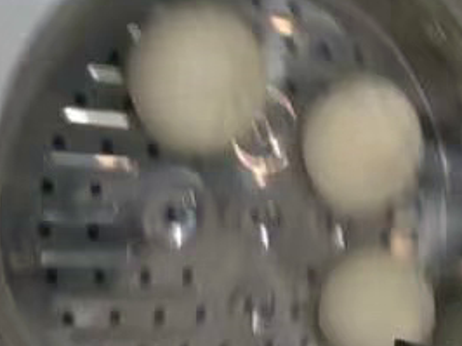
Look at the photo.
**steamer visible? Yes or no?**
yes

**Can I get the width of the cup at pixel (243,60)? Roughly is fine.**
No cup in view, so I can't say.

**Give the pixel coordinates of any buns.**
(195,77)

